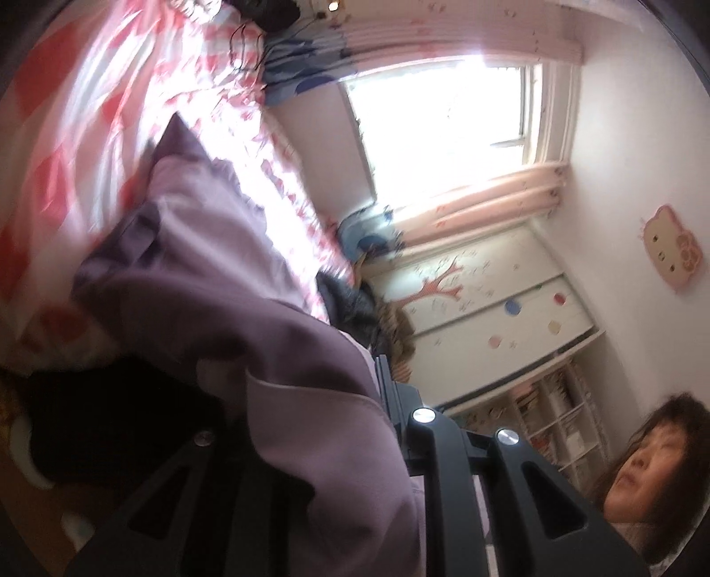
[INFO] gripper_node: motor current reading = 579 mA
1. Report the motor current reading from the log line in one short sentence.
The motor current reading is 579 mA.
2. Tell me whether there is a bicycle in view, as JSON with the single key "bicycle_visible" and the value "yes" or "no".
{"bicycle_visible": "no"}
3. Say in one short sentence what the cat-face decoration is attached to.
The cat-face decoration is on the white wall.
4. Calculate the distance from the spot at pixel (495, 309) to the pale pink curtain at (483, 199).
0.83 meters.
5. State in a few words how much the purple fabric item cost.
Can't tell from the photo.
